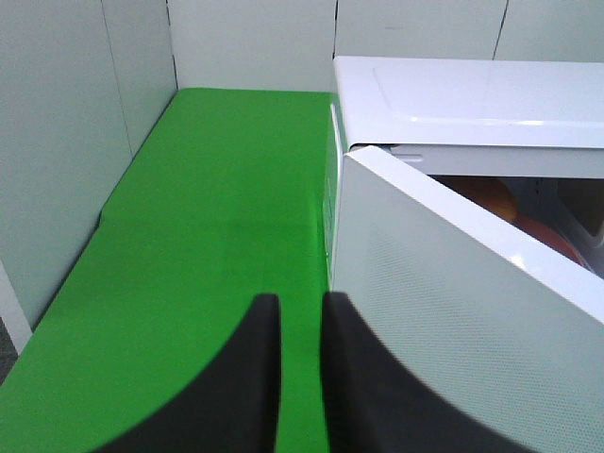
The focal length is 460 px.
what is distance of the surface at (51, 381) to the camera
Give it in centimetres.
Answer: around 48.8 cm
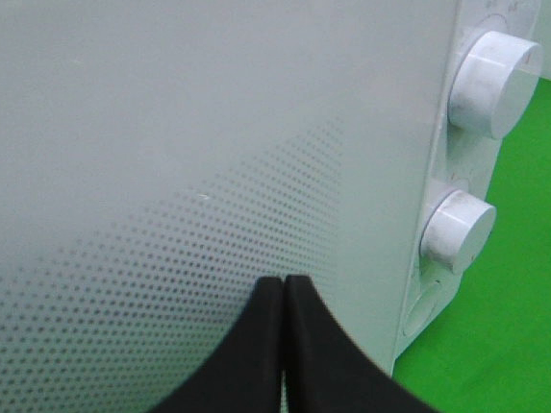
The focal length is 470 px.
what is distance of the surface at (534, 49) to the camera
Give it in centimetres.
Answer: around 18.8 cm
